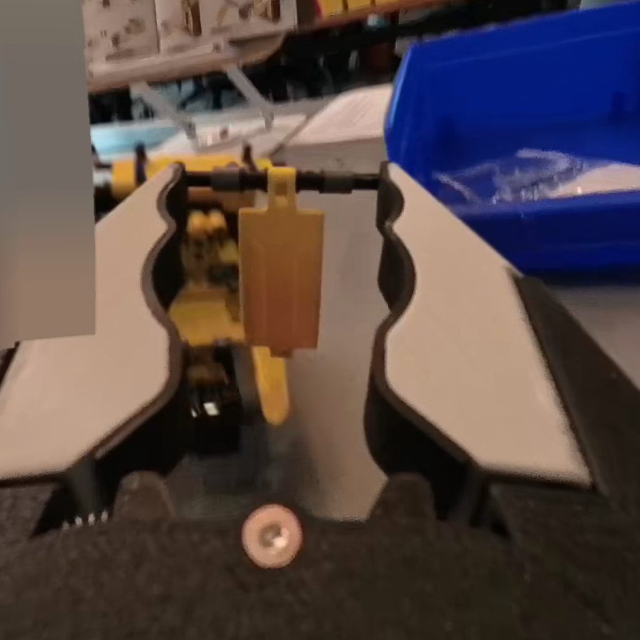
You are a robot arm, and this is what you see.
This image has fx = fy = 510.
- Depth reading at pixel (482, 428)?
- 2.9 inches
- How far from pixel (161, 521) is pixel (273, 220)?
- 3.7 inches
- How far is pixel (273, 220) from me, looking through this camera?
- 5.4 inches
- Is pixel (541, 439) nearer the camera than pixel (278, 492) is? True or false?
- true
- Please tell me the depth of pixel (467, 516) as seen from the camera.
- 2.9 inches
